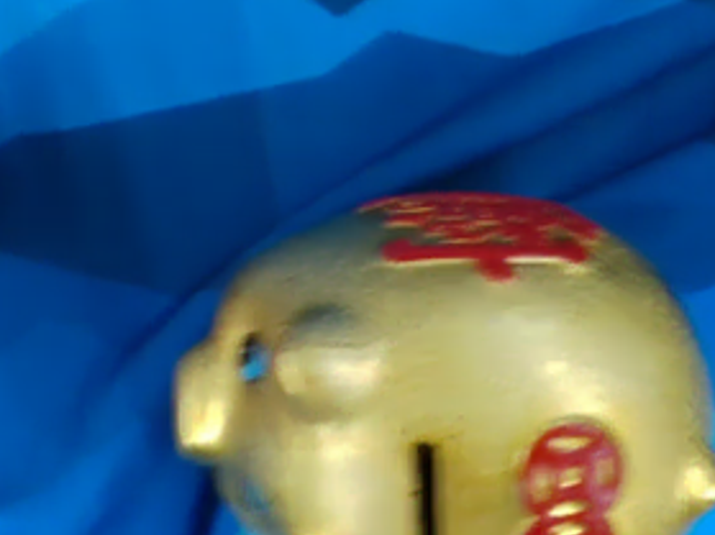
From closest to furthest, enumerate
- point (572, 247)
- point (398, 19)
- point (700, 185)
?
point (572, 247) → point (398, 19) → point (700, 185)

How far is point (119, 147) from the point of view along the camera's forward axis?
389 mm

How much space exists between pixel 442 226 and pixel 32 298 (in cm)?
15.8

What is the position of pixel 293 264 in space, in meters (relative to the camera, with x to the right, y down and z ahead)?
(-0.019, -0.001, 0.338)

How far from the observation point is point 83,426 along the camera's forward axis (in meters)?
0.422

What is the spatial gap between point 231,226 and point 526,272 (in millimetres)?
125

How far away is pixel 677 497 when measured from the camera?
0.324m

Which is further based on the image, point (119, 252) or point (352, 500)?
point (119, 252)

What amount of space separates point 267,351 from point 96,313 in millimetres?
105

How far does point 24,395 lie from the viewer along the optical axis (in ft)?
1.369

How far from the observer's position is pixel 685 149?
1.329 ft

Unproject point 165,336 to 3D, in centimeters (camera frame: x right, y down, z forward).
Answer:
(-6.9, 2.5, 41.2)

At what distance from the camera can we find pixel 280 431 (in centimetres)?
32.0

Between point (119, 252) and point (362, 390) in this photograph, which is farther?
point (119, 252)

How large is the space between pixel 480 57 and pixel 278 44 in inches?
2.67

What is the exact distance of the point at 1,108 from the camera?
38.2cm

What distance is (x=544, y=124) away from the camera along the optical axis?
0.397 meters

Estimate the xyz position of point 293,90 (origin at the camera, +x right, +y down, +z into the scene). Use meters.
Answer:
(-0.021, -0.059, 0.388)

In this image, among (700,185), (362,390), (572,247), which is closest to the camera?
(362,390)

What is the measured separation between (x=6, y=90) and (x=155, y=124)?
4.9cm

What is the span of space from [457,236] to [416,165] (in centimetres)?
7.5

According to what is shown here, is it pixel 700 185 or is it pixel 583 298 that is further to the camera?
pixel 700 185

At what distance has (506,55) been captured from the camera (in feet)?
1.277
